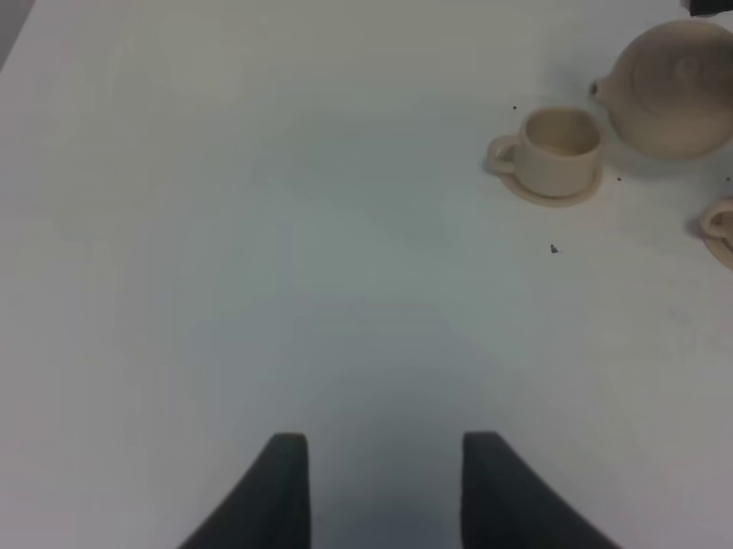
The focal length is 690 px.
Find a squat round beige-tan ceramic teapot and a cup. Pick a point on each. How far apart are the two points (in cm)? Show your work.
Squat round beige-tan ceramic teapot: pixel (665, 96), depth: about 43.8 cm
Cup: pixel (553, 159), depth: about 45.5 cm
Offset across the image: about 7.4 cm
Depth offset = 45.5 - 43.8 = 1.7 cm
Total distance = sqrt(offset across the image^2 + depth offset^2) = sqrt(7.4^2 + 1.7^2) = 7.6 cm
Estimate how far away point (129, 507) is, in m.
0.362
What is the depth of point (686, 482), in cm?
36.5
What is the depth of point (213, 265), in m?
0.451
